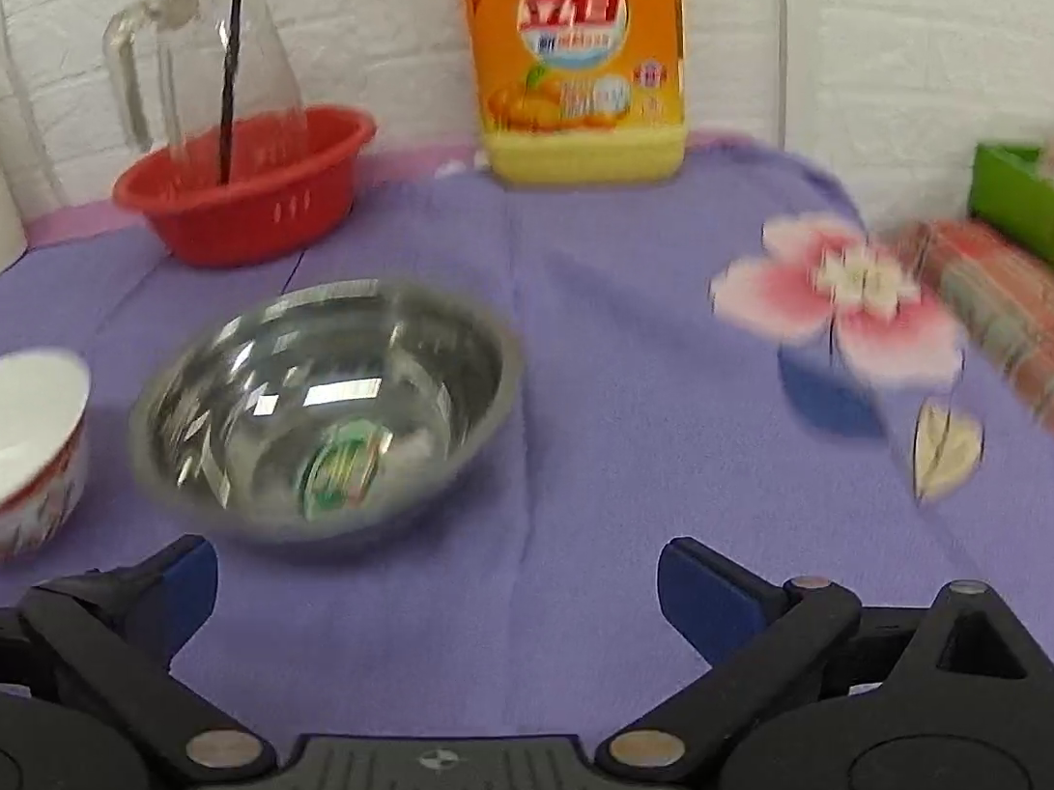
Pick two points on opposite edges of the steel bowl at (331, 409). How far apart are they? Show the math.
True size ≈ 13.7 cm
Edge pixels: (131, 450), (519, 378)
Apparent size = √((519 − 131)² + (450 − 378)²) = 395 px
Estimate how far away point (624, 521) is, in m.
0.236
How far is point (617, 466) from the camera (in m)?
0.258
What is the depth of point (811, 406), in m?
0.260
